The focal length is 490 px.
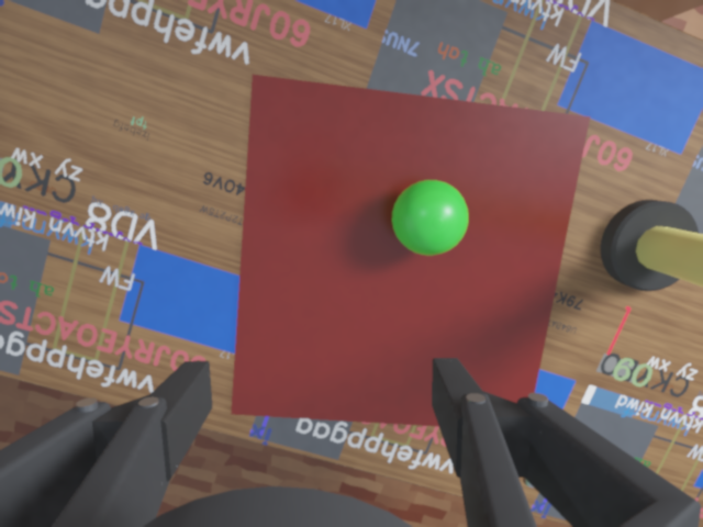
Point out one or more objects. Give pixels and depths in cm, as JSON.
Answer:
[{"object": "ball", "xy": [430, 217], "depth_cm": 40.2}]

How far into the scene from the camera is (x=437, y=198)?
404 mm

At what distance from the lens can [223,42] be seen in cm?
42.3

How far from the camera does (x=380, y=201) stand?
462 millimetres

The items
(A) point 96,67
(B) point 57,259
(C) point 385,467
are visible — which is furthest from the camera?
(C) point 385,467

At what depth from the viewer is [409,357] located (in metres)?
0.498

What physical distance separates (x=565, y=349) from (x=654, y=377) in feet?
0.358

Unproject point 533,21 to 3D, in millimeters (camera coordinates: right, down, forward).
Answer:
(164, -219, 439)

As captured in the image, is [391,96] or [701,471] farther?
[701,471]

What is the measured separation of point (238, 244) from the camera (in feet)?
1.515

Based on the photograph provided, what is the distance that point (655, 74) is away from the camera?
45.7cm

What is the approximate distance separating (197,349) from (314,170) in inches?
8.29

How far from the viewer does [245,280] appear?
468 mm

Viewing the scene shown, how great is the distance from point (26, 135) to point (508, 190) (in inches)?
17.35

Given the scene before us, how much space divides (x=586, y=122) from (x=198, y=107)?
360 mm

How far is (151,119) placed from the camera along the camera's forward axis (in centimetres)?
43.2

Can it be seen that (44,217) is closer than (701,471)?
Yes

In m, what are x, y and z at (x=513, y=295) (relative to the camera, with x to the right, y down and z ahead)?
(0.164, 0.033, 0.492)
